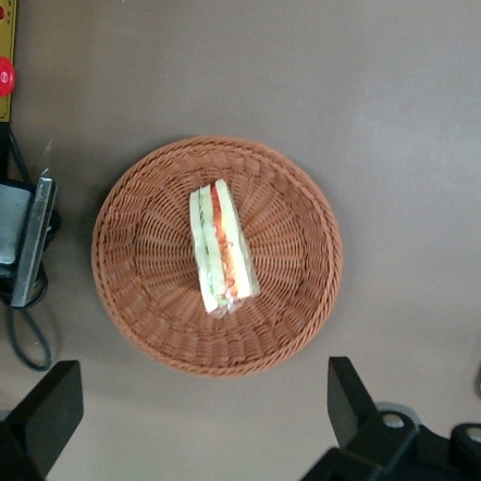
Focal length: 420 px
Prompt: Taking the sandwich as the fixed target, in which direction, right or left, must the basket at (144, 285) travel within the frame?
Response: Right

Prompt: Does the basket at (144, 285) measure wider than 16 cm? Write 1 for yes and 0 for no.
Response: 1

